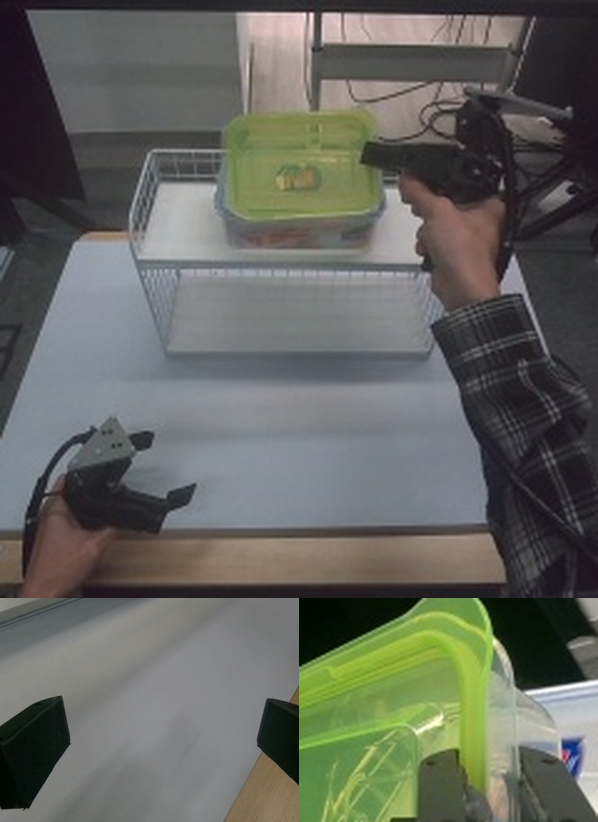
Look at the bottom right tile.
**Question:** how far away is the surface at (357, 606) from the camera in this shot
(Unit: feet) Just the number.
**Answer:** 4.7

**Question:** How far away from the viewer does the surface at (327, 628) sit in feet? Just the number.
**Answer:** 4.5

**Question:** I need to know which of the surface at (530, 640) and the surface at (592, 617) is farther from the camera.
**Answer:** surface at (592, 617)

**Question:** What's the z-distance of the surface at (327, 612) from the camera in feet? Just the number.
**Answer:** 4.5

